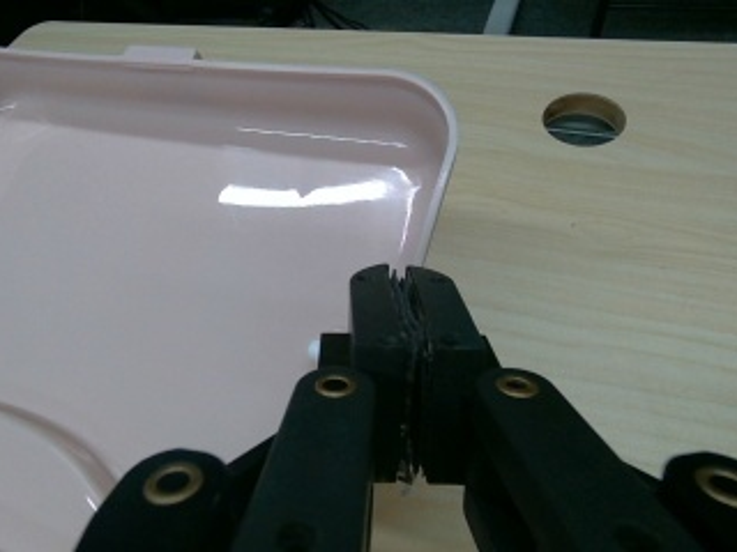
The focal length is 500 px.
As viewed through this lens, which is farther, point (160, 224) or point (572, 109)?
point (572, 109)

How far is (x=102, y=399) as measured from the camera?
0.19 metres

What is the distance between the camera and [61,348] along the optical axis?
0.660 ft

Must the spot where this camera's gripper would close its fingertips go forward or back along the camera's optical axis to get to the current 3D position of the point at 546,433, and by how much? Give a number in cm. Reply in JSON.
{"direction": "back", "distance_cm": 4.7}

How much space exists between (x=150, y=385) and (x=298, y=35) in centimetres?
34.1

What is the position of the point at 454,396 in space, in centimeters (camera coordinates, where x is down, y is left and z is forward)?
(1.9, -1.4, 8.1)

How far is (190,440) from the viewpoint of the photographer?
178mm

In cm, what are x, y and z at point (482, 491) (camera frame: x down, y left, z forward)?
(3.3, -1.7, 7.7)

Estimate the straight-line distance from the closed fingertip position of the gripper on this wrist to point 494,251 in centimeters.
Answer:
18.2

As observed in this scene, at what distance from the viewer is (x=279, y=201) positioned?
0.683 ft

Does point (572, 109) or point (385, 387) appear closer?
point (385, 387)

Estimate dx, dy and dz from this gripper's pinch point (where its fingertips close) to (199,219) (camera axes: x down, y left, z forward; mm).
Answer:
(-30, 77, 97)

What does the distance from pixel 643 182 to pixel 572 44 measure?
0.443 feet

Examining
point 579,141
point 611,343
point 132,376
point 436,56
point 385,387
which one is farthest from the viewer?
point 436,56

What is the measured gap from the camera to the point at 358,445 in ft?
0.20

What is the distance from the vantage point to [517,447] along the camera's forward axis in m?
0.06

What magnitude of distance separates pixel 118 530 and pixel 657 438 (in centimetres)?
23.0

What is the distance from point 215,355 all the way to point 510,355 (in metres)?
0.14

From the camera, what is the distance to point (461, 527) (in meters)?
0.21

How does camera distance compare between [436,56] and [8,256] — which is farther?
[436,56]

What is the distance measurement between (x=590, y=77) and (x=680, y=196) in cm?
11.2

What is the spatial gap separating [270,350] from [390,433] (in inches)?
4.17

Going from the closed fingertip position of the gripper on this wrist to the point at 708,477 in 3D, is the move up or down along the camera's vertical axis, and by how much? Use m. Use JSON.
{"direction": "down", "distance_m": 0.018}

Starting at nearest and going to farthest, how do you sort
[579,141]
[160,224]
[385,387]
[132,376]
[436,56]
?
[385,387], [132,376], [160,224], [579,141], [436,56]

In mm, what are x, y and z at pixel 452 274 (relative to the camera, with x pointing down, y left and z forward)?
(-1, -46, 277)

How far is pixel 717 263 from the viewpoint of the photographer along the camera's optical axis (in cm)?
25.8

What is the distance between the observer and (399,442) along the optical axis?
0.09 m
